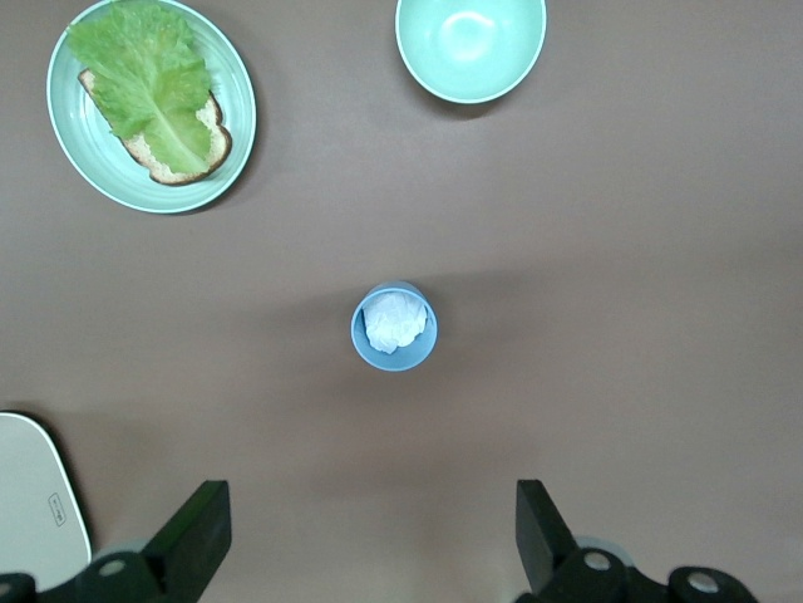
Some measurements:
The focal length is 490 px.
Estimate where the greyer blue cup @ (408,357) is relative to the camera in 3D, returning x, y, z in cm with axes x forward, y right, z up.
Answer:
(48.3, 0.3, -5.0)
